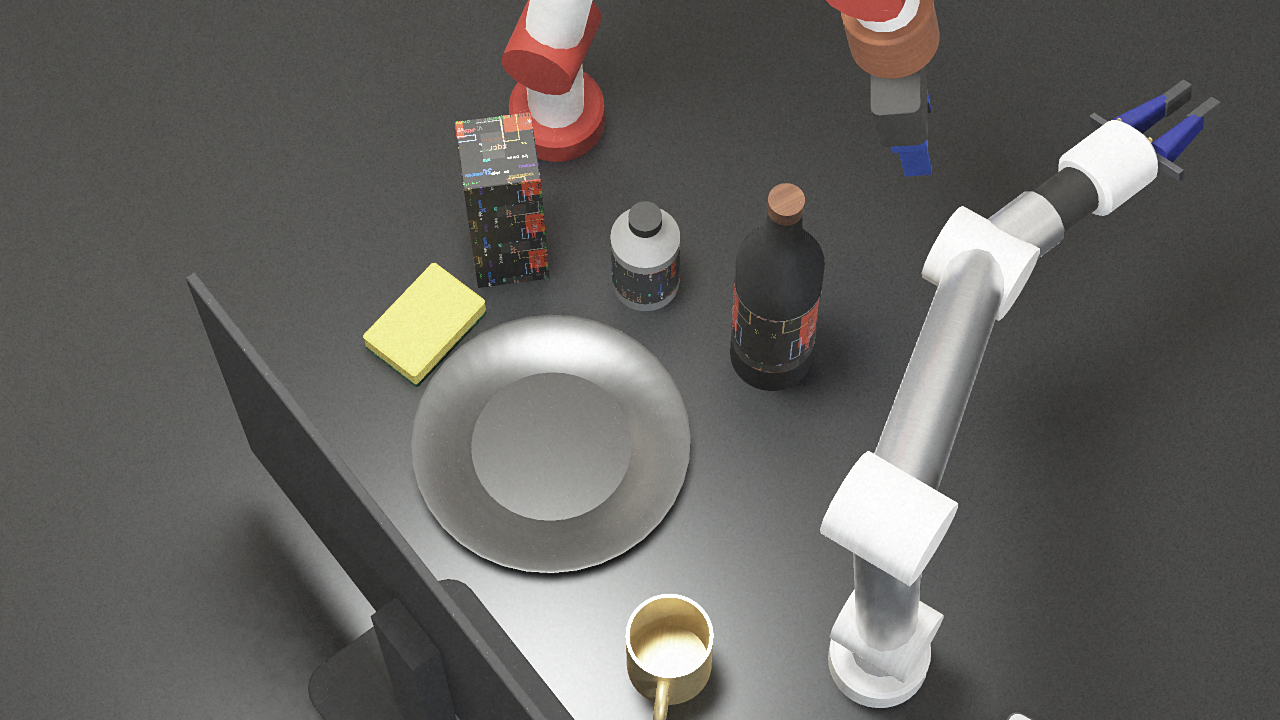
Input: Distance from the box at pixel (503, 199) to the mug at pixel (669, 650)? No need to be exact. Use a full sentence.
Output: As the crow flies, the mug at pixel (669, 650) to the box at pixel (503, 199) is 0.4 m.
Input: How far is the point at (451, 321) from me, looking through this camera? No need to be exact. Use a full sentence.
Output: The point at (451, 321) lies at roughly 2.3 m from the camera.
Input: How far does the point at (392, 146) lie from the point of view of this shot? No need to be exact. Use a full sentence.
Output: The point at (392, 146) appears at a camera distance of 2.4 m.
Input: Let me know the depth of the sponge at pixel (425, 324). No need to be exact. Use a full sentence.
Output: The depth of the sponge at pixel (425, 324) is 2.3 m.
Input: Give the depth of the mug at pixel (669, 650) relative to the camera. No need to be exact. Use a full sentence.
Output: The z-distance from the camera to the mug at pixel (669, 650) is 2.2 m.
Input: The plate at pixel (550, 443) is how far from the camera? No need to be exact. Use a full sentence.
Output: The plate at pixel (550, 443) lies at roughly 2.3 m from the camera.
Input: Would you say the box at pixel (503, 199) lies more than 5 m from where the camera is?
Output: no
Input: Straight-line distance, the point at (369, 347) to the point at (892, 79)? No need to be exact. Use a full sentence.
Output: The point at (369, 347) and the point at (892, 79) are 0.6 m apart.
